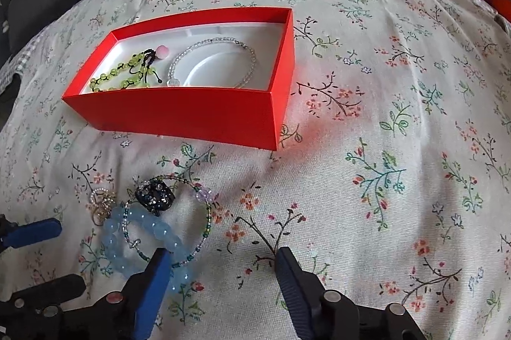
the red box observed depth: 0.135 m
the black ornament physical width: 0.021 m
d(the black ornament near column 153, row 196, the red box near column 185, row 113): 0.056 m
